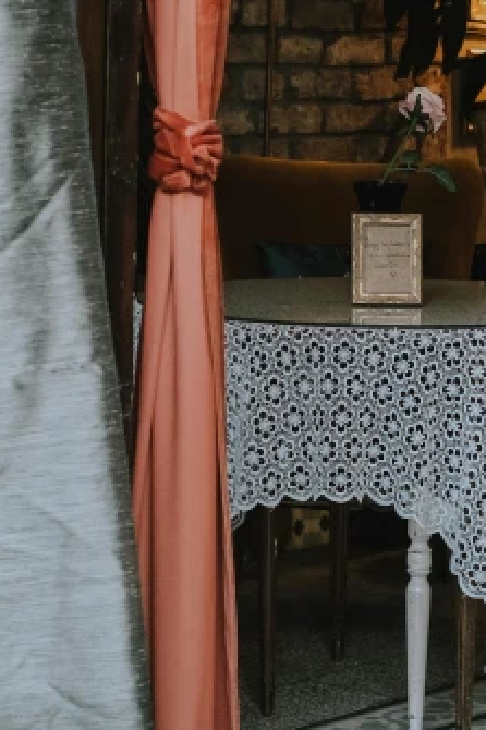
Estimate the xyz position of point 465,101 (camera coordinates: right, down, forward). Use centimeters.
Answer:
(66, -79, 681)

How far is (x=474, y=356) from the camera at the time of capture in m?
4.51

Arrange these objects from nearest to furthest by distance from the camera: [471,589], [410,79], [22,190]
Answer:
[22,190]
[471,589]
[410,79]

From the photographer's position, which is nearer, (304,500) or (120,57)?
(120,57)

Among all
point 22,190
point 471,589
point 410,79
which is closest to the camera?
point 22,190

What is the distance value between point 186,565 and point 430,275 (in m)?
2.96

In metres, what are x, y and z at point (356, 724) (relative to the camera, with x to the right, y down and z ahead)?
(0.24, 0.75, 4.85)

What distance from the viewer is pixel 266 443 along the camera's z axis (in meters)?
4.63

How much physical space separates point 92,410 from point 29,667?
380 mm

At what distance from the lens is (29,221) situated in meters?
3.33

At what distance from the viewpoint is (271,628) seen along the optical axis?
493 centimetres

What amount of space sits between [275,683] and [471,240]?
191 cm

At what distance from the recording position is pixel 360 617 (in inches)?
229

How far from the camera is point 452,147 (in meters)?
7.02

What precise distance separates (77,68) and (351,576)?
311cm

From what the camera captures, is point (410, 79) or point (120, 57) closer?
point (120, 57)

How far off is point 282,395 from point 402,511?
33cm

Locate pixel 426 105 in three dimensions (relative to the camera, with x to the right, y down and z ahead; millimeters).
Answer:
(424, -600, 5291)

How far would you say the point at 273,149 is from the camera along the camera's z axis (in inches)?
254

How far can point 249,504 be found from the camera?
182 inches

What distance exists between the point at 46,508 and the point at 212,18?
82cm

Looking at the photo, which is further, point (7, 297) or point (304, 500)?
point (304, 500)

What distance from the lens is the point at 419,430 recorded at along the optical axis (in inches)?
179
